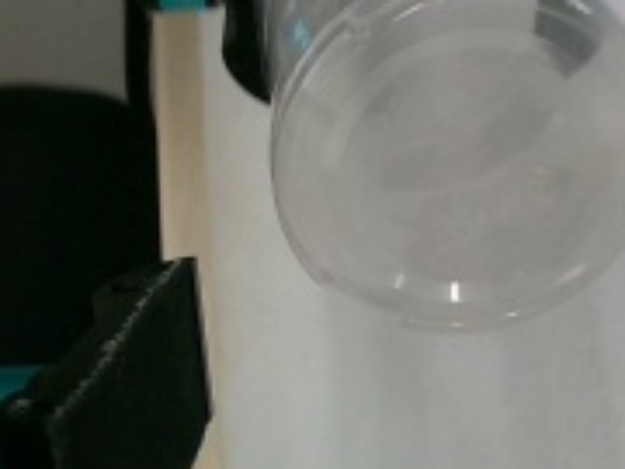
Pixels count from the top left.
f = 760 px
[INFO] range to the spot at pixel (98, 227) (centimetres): 40.6
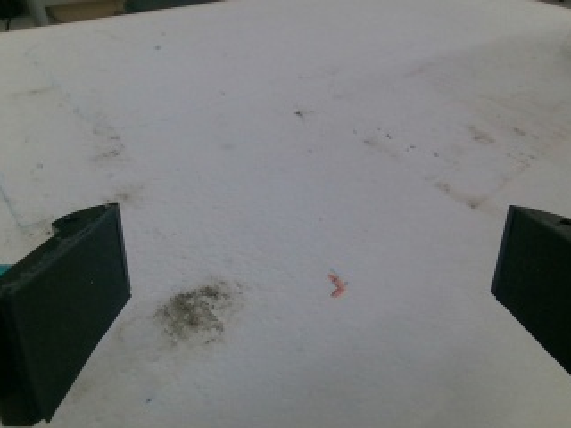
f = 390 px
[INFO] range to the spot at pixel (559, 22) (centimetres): 48.6
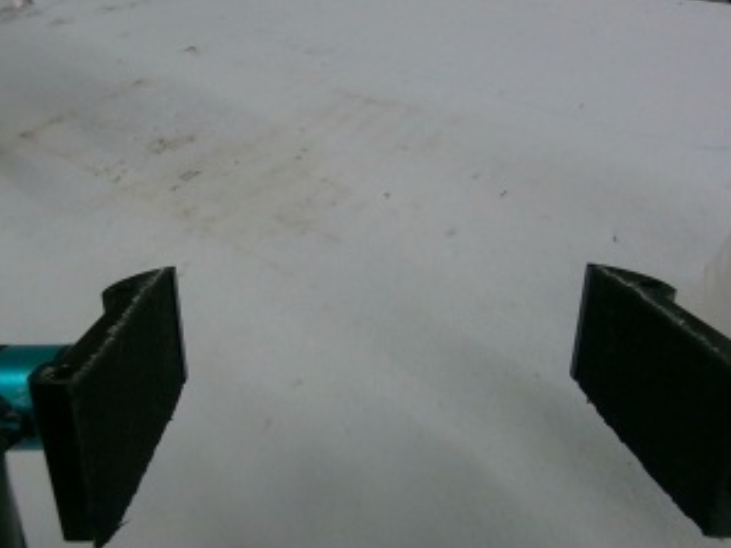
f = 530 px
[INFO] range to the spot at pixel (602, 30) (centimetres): 33.6
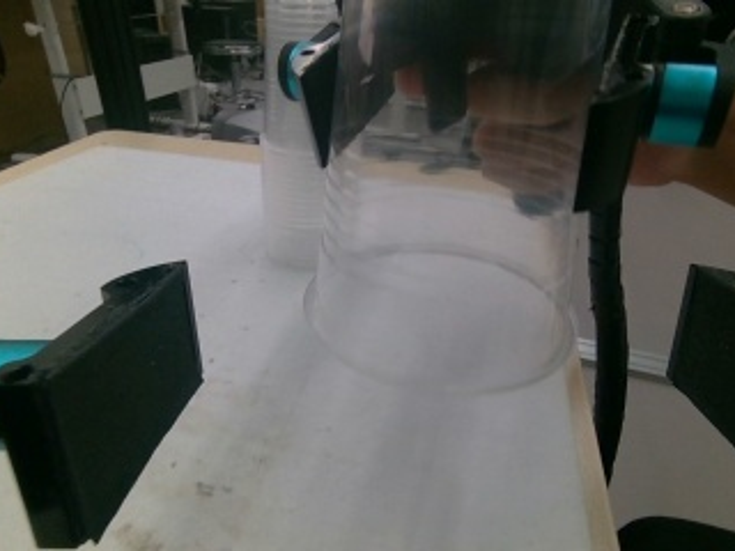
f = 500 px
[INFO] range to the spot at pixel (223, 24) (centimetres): 317.0
